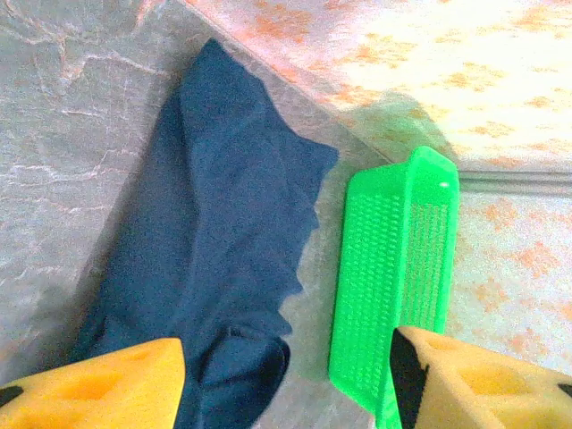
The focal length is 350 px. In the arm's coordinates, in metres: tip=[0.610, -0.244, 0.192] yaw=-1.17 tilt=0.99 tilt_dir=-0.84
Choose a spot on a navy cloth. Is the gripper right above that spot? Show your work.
Navy cloth: at (217, 225)
Where the gripper would land: (30, 249)
Error right in the image ≈ 0.120 m
Error up in the image ≈ -0.005 m (measured in the arm's xy plane; from this camera angle, the point appears above the landing spot)
Image right, in the arm's axes = (cos(yaw), sin(yaw)) = (cos(-1.17), sin(-1.17)) = (0.390, -0.921)
Image up, in the arm's axes = (-sin(yaw), cos(yaw)) = (0.921, 0.390)
Move = error right × image right + error up × image up = 0.120 × (0.390, -0.921) + (-0.005) × (0.921, 0.390) = (0.042, -0.112) m
Target = tip + move = (0.610, -0.244) + (0.042, -0.112) = (0.652, -0.356) m
Distance to move = √(0.042² + (-0.112)²) = 0.120 m
Lined up (within 0.02 m)? 0.120 ≥ 0.02, so no
